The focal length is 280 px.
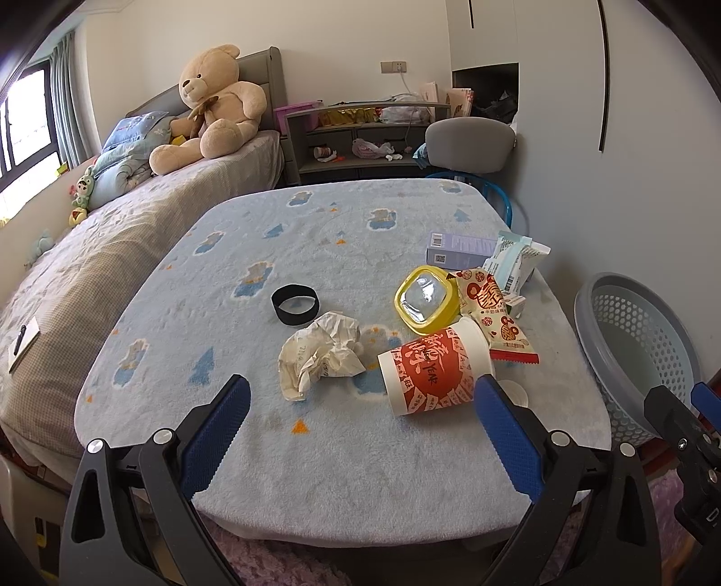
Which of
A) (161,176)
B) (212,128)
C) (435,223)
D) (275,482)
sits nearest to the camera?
(275,482)

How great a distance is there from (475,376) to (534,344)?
13.2 centimetres

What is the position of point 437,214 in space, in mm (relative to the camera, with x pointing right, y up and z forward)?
(142, 175, 486)

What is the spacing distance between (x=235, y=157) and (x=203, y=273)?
0.887 meters

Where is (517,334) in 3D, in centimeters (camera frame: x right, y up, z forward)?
(13.1, -2.3, 20.9)

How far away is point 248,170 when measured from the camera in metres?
1.097

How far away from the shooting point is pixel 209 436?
74mm

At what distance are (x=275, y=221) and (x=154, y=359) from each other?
0.354 m

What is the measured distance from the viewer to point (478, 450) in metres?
0.193

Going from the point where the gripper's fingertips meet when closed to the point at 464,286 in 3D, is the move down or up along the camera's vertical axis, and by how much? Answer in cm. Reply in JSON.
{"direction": "up", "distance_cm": 5.5}

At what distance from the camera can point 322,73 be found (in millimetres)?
1391

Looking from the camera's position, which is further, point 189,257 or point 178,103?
point 178,103

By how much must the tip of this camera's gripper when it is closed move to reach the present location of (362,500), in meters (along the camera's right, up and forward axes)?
(0.001, -0.112, 0.044)

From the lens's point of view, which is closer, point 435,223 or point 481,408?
point 481,408

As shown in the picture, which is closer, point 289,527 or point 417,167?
point 289,527

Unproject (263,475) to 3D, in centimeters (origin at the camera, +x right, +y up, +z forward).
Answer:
(-8.3, -14.1, 19.2)

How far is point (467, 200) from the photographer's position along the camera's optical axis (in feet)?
1.741

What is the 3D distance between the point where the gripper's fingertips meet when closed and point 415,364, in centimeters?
7.8

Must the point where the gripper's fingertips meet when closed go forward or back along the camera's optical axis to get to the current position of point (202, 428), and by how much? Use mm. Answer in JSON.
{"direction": "back", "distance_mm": 58}

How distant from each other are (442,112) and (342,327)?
4.651 ft

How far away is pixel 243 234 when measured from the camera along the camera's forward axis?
0.501 meters

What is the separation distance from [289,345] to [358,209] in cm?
35.9

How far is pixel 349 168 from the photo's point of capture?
1.322 m

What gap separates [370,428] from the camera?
0.221 metres

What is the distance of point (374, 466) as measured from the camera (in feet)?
0.640

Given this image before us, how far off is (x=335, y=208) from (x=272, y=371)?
14.79 inches

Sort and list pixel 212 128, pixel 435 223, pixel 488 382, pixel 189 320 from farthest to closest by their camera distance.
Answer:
pixel 212 128
pixel 435 223
pixel 189 320
pixel 488 382
